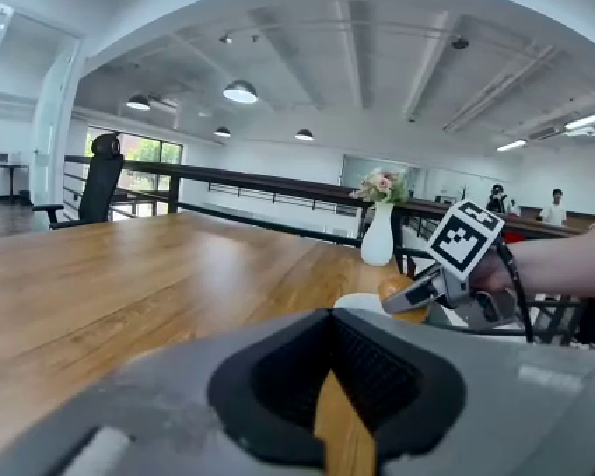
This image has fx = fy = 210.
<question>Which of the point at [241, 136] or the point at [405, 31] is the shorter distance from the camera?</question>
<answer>Pretty sure it's the point at [405, 31].</answer>
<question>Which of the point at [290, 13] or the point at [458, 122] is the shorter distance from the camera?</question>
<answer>Pretty sure it's the point at [290, 13].</answer>
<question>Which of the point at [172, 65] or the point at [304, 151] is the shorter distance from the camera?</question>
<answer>Pretty sure it's the point at [172, 65].</answer>
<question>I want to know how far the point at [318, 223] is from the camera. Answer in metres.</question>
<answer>It's about 6.29 metres away.</answer>
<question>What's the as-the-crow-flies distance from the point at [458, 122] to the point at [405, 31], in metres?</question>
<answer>About 3.16 metres.</answer>
